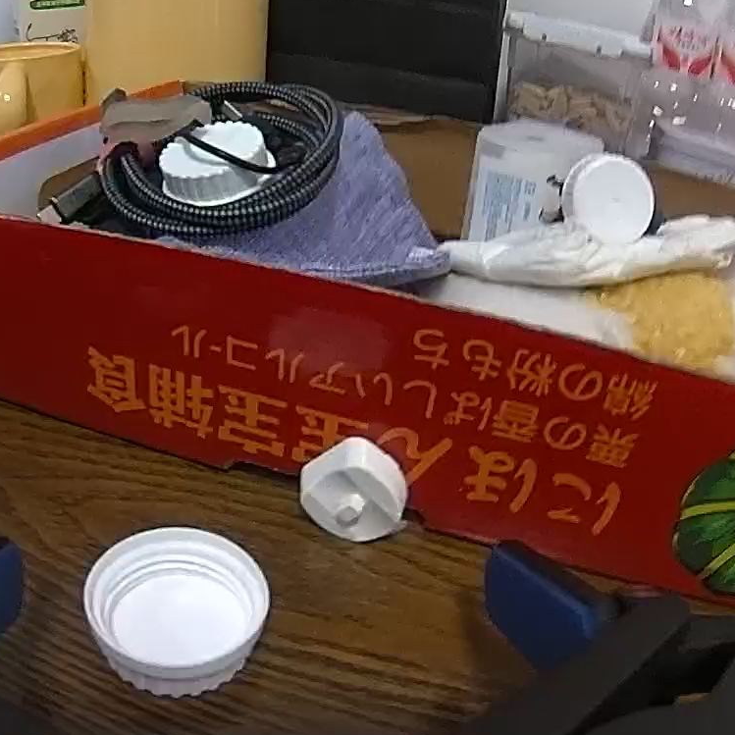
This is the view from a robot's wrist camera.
Input: Would the upturned white cap at <176, 607> have to move rightward in the image to sit directly above or below the white plug?
Output: yes
Input: Someone named the side of the white plug that the upturned white cap at <176, 607> is on and got it wrong. Which side did they name, right or left?
Output: right
